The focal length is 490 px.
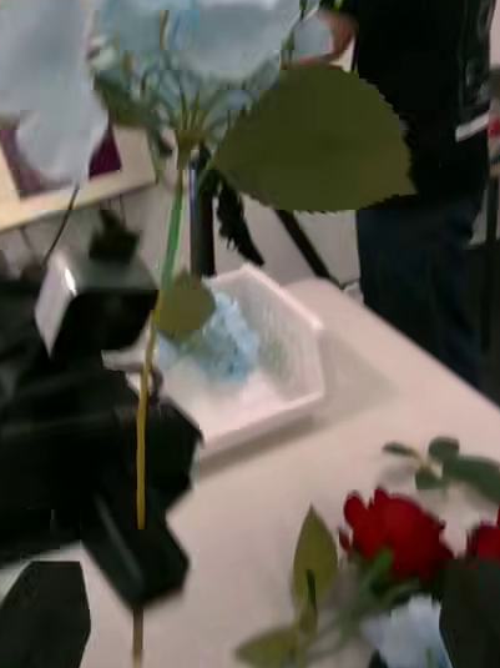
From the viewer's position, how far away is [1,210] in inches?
66.79

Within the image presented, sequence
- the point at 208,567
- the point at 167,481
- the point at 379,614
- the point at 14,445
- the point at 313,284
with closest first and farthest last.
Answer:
1. the point at 14,445
2. the point at 167,481
3. the point at 379,614
4. the point at 208,567
5. the point at 313,284

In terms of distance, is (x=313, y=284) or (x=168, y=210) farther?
(x=168, y=210)

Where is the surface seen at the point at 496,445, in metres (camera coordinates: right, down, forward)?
(0.266, 0.120, 0.525)

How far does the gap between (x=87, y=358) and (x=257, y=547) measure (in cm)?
32.6

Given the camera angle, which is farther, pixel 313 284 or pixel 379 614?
pixel 313 284

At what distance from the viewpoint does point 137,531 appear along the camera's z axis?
0.198 meters

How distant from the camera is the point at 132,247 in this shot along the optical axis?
0.205 metres

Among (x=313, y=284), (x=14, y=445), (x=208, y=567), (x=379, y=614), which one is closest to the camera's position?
(x=14, y=445)

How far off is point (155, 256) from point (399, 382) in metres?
1.713

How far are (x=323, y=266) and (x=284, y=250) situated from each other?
1.021m

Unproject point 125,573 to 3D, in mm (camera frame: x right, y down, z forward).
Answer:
(-48, 92, 188)

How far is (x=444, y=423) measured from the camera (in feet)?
1.859

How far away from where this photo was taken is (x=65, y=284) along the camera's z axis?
0.189m

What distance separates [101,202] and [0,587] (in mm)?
1699

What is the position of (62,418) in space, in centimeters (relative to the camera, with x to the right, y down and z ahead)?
(-7.8, 3.5, 20.4)

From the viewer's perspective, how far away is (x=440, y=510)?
1.535ft

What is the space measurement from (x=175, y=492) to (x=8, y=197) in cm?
174.1

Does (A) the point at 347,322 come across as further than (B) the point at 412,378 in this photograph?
Yes

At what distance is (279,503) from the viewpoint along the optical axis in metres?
0.510

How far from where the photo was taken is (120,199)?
2026 millimetres

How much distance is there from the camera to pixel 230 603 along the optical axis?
426mm

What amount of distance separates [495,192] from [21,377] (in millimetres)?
1735
